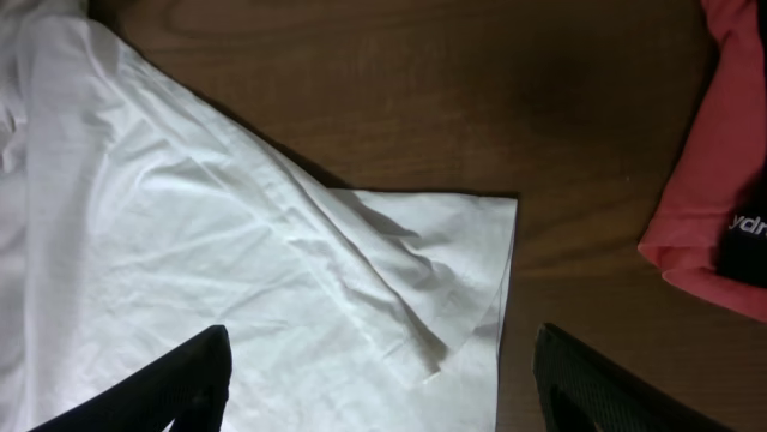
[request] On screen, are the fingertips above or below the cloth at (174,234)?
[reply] Below.
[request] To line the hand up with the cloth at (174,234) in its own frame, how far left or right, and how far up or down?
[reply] Left by 7.1 inches, down by 3.3 inches.
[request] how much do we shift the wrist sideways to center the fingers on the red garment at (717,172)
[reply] Right by 7.7 inches.
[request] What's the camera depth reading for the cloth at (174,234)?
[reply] 13.2 inches.
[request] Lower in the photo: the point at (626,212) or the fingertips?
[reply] The fingertips.
